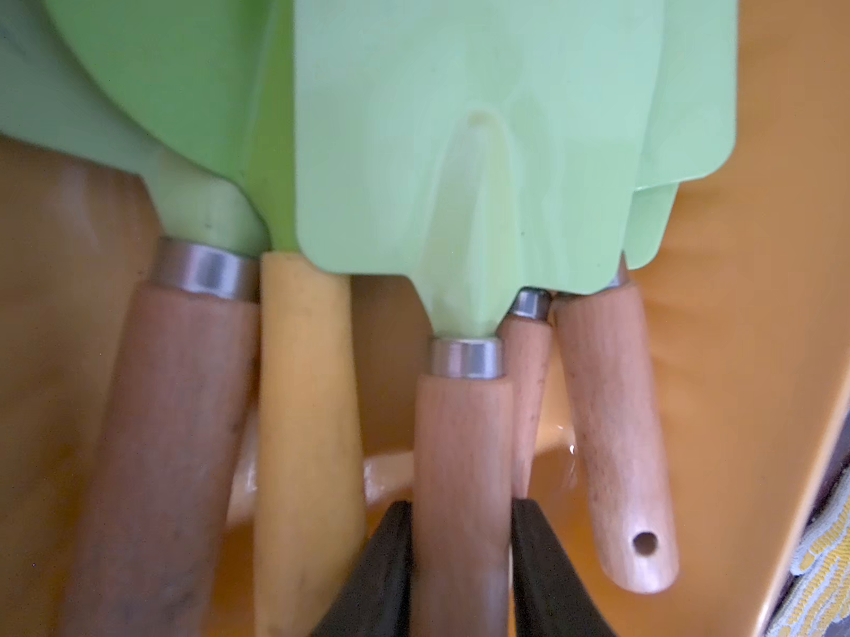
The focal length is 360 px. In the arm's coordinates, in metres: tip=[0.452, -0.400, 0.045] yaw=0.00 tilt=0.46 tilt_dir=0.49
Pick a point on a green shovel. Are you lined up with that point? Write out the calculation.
Green shovel: pixel (451, 165)
Where the gripper would land: (463, 519)
Gap right in the image ≈ -0.005 m
Gap up in the image ≈ 0.081 m
Image right, in the arm's axes = (cos(yaw), sin(yaw)) = (cos(0.00), sin(0.00)) = (1.000, 0.000)
Image up, in the arm's axes = (-sin(yaw), cos(yaw)) = (0.000, 1.000)
Move = gap right · image right + gap up · image up = -0.005 · (1.000, 0.000) + 0.081 · (0.000, 1.000) = (-0.005, 0.081) m
Target = tip + move = (0.452, -0.400) + (-0.005, 0.081) = (0.447, -0.319) m
Distance to move = √((-0.005)² + 0.081²) = 0.081 m
Lined up (within 0.02 m)? 0.081 ≥ 0.02, so no
